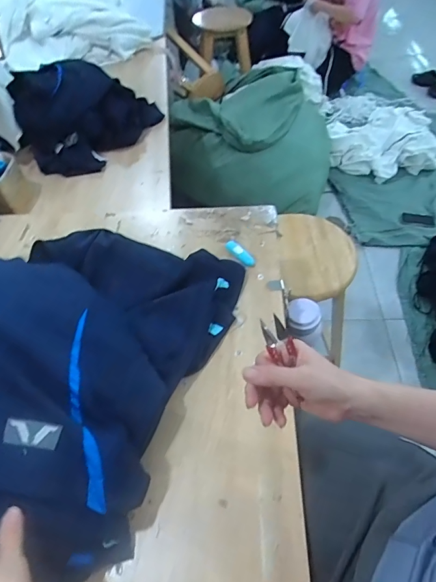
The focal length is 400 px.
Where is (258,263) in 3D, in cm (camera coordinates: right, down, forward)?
(7.1, -4.8, 71.4)

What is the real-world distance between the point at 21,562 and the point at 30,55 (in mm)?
1420

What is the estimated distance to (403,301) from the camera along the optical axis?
1572 mm

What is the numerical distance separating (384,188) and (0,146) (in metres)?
1.627

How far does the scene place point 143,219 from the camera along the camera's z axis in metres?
0.809

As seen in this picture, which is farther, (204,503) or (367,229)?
(367,229)

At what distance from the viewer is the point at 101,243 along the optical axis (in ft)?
2.335

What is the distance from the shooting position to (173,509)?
481 millimetres

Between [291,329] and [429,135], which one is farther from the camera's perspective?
[429,135]

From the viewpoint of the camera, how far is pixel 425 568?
348mm

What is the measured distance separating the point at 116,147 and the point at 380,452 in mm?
902

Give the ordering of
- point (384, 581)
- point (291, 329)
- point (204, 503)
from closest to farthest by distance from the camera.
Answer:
1. point (384, 581)
2. point (204, 503)
3. point (291, 329)

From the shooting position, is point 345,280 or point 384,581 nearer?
point 384,581

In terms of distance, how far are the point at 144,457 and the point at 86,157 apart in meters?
0.751

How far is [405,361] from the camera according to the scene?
1450 millimetres

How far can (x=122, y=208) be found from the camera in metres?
0.849

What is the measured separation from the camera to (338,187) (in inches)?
79.60

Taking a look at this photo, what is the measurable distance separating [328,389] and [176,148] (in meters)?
1.333

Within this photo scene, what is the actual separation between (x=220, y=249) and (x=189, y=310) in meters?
0.168

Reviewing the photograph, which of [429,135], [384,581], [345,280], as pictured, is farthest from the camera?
[429,135]

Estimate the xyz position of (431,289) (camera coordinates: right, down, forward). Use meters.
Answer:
(0.775, -0.006, 1.467)

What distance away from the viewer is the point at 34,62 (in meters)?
1.275

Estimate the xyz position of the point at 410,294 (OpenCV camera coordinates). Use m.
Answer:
(0.748, 0.014, 1.572)
